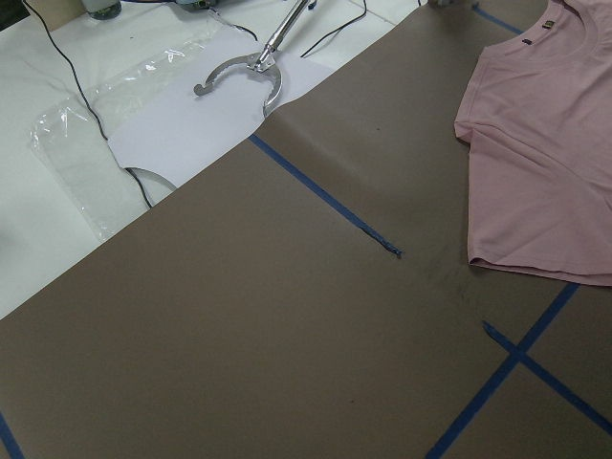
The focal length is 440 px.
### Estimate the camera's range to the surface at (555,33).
63.7 cm

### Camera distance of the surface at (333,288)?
47.0 cm

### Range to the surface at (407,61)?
63.1 cm

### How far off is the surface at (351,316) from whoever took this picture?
45.4 cm

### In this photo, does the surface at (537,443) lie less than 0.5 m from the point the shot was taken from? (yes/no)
yes

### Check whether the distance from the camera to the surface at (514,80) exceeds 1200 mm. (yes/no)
no

